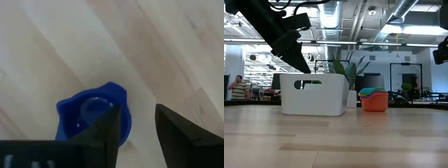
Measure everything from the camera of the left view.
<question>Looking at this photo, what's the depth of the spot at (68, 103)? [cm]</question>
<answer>about 11.3 cm</answer>
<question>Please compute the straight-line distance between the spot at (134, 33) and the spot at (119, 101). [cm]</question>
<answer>about 6.0 cm</answer>
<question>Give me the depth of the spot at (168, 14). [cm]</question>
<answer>about 12.7 cm</answer>
